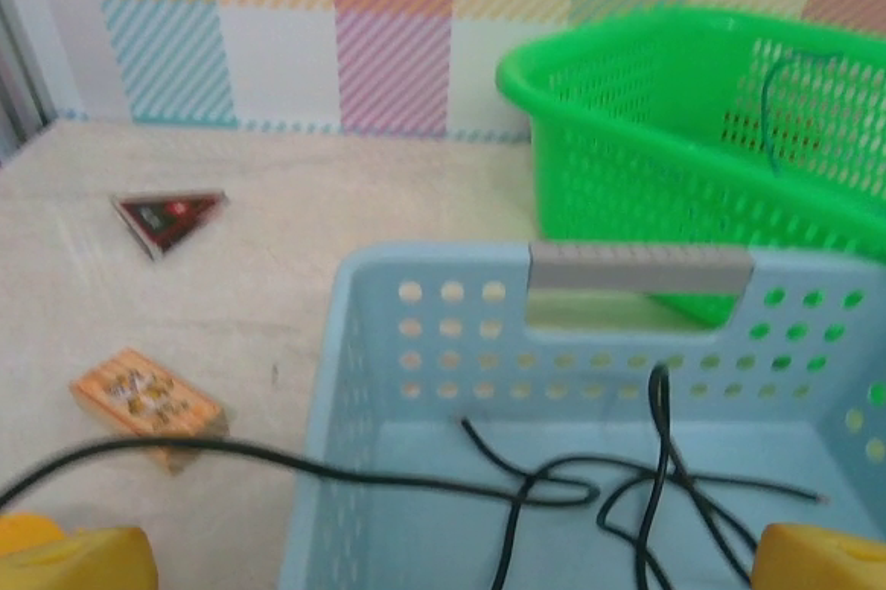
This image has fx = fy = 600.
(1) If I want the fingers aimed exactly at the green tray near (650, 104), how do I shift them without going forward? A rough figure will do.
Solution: Right: 149 mm, up: 33 mm.
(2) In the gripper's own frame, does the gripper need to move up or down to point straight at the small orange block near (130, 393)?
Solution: Down.
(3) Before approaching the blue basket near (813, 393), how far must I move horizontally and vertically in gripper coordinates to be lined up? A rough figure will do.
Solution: Right: 151 mm, down: 57 mm.
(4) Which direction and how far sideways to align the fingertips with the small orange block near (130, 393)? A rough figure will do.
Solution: Left: 128 mm.
